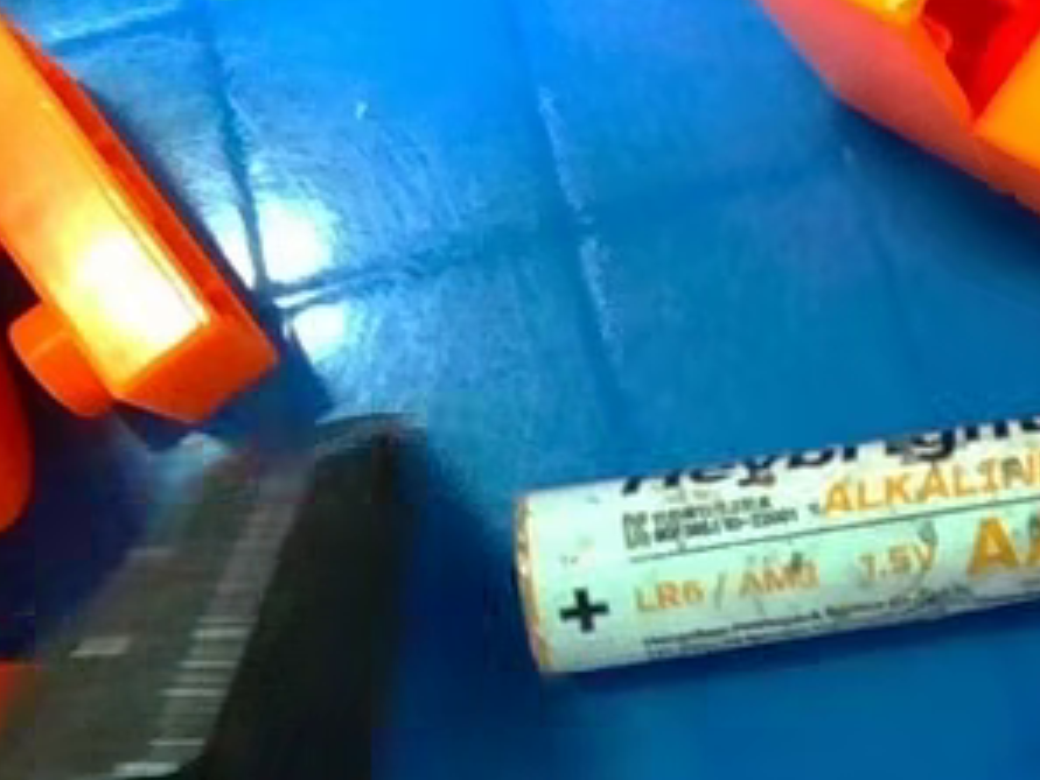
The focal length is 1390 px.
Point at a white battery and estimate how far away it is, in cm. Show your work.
Position in the image: (922, 526)
Endpoints: (831, 449), (858, 629)
Apparent span = √((858 − 831)² + (629 − 449)²) = 182 px
Physical span ≈ 1.3 cm
Distance from the camera = focal length × physical span / apparent span = 1390 × 1.3 / 182 = 9.9 cm
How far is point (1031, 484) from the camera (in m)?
0.095
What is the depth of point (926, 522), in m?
0.095
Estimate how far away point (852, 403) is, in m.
0.109
